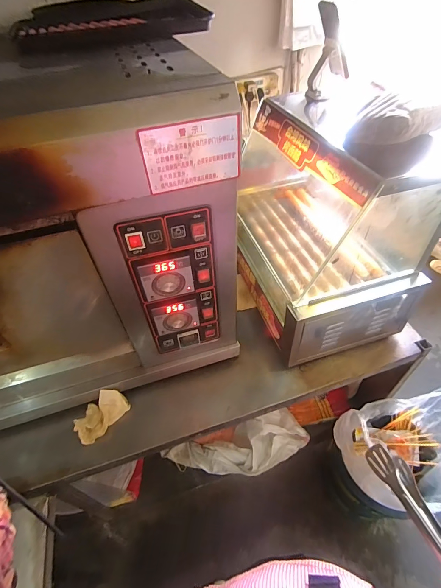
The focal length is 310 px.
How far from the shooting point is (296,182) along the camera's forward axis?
3.397ft

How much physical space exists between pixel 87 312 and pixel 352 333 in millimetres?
615

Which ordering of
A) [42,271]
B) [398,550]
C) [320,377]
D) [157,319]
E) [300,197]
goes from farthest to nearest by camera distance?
[398,550]
[300,197]
[320,377]
[157,319]
[42,271]

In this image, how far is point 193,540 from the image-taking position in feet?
3.730

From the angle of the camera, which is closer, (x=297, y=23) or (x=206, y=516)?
(x=297, y=23)

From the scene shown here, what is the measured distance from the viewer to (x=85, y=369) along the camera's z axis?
728 millimetres

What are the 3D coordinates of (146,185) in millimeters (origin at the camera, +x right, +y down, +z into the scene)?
(-100, -146, 412)

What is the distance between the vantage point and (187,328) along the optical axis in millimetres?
668

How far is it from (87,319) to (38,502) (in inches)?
14.41

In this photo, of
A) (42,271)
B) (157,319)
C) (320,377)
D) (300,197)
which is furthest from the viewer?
(300,197)

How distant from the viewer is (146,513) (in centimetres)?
112.3

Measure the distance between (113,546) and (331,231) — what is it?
4.051 feet

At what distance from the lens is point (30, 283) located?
50.9 centimetres

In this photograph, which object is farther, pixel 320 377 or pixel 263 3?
pixel 263 3

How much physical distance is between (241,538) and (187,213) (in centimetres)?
125.0

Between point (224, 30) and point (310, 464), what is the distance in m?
1.623

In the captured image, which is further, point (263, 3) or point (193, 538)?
point (193, 538)

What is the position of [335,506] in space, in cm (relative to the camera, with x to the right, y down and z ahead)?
(42.1, 77.6, 112.5)

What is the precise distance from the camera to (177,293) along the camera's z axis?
0.583m

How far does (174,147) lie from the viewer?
38.9cm

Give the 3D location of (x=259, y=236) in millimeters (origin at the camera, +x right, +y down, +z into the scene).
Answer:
(112, -167, 889)

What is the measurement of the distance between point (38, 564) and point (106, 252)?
1.845ft

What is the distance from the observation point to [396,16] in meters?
1.515
